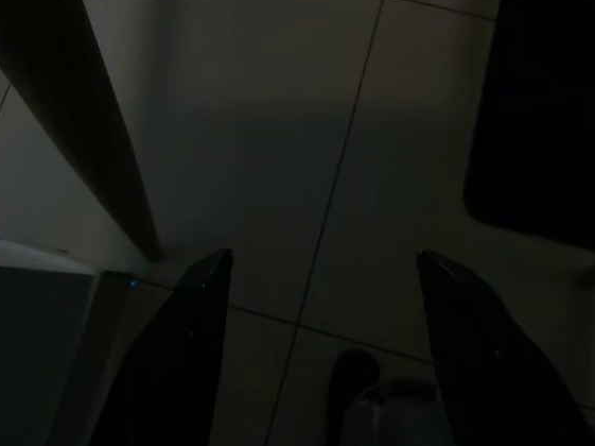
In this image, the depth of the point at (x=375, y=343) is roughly 68.0 cm.
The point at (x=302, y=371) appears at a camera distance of 67.6 cm.
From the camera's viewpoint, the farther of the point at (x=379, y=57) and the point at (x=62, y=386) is the point at (x=379, y=57).
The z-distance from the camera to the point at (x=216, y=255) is 10.7 cm.
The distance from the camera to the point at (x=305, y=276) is 70.0 cm.
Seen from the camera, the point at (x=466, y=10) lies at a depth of 78.8 cm.
